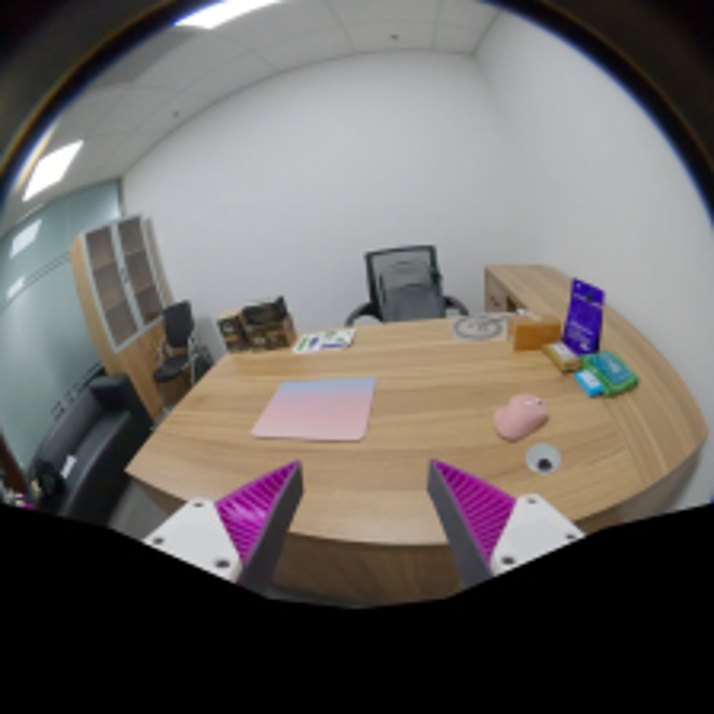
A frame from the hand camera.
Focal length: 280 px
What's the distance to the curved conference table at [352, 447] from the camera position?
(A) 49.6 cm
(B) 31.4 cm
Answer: A
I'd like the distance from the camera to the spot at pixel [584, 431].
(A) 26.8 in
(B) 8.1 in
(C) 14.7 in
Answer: C
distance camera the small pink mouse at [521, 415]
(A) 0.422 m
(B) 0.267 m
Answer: A
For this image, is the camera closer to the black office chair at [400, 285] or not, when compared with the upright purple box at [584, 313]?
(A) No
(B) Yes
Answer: A
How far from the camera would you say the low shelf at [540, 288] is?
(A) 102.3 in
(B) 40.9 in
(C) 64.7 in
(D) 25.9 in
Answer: B
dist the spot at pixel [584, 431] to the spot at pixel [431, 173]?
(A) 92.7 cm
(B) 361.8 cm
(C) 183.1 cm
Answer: C
